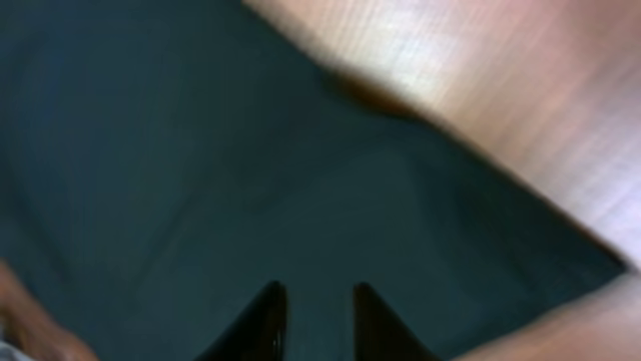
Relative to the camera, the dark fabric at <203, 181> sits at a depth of 237 mm.
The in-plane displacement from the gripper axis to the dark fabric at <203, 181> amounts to 84 mm left and 28 mm down.
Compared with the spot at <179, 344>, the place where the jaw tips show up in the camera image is higher.
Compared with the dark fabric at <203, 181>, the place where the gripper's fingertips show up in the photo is lower.
